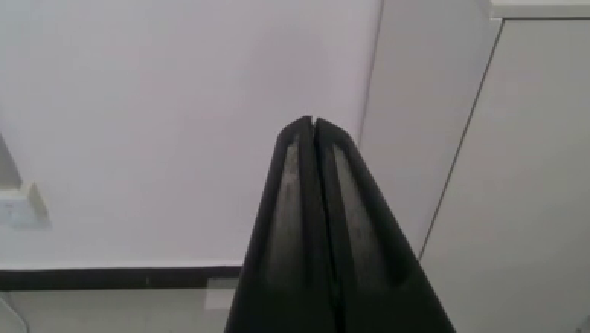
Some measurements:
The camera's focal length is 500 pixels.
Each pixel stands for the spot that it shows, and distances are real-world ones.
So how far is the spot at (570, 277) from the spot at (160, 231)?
Approximately 54.5cm.

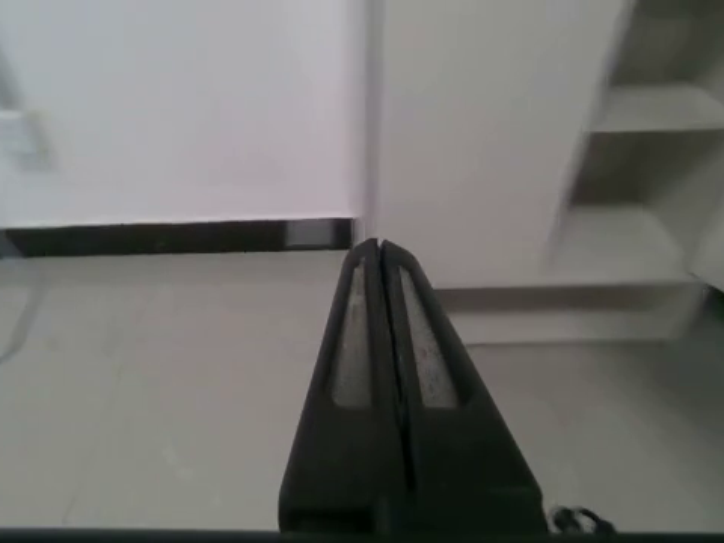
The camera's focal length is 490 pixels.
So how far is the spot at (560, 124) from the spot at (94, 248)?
Approximately 71.0cm.

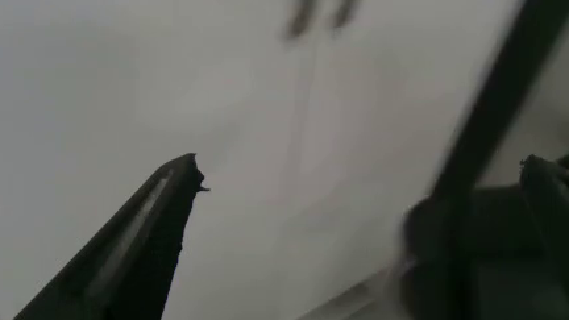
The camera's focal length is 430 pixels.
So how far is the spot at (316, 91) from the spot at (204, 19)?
Approximately 9.1cm.

